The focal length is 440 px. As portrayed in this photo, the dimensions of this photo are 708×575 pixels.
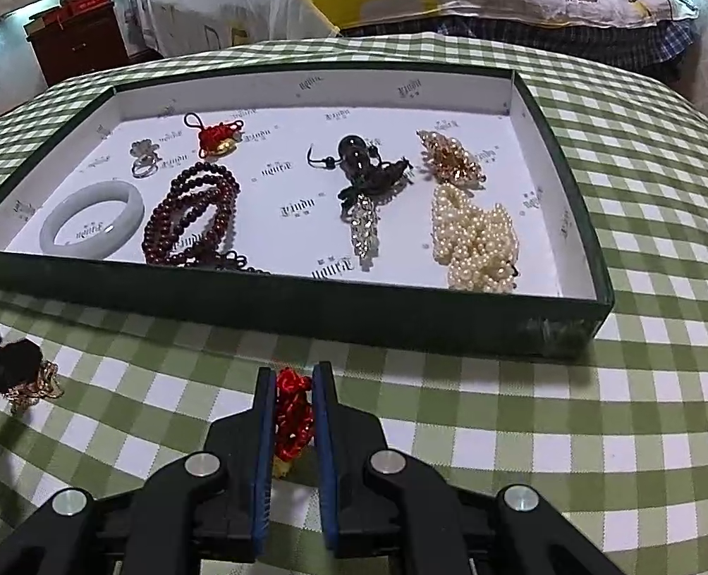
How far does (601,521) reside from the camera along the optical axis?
0.366 ft

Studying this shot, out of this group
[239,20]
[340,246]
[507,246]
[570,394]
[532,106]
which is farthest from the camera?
[239,20]

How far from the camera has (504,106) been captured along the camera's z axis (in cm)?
27.9

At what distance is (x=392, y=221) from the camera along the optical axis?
20.9 centimetres

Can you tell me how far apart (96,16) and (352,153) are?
2.107 metres

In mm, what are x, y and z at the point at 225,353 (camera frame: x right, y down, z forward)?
(-50, 26, 163)

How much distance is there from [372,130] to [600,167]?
0.511 ft

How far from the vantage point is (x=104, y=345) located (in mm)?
166

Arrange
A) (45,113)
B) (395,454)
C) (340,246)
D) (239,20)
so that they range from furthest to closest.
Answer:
(239,20), (45,113), (340,246), (395,454)

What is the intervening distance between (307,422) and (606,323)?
0.133m

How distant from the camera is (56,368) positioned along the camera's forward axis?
6.19 inches

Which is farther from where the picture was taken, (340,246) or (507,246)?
(340,246)

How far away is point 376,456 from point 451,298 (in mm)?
67

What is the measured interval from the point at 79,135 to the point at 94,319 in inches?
7.48

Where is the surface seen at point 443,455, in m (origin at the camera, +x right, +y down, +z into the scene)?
(0.031, 0.055, 0.134)

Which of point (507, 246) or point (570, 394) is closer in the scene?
point (570, 394)

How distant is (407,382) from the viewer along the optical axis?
15.3cm

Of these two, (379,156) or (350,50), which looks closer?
(379,156)

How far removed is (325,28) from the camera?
474 mm

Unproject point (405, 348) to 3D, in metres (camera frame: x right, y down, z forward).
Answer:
(0.020, 0.023, 0.162)

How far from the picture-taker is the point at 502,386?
5.89 inches

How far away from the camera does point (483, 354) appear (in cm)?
15.8

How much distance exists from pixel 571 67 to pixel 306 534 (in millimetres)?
528
